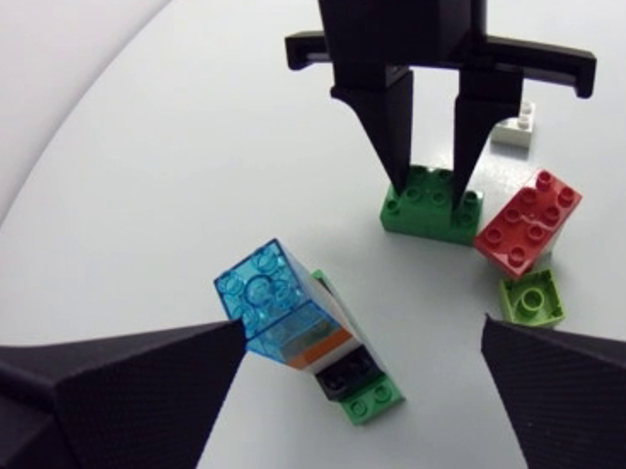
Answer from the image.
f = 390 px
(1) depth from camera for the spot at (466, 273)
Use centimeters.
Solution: It's 22.8 cm away.
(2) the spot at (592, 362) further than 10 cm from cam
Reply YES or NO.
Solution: NO
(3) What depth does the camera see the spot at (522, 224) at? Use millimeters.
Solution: Around 182 mm.
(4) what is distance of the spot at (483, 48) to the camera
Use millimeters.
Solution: I'd say 154 mm.
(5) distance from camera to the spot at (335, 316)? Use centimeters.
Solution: That's 16.4 cm.
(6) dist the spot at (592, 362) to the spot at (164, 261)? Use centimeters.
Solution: The distance is about 32.0 cm.
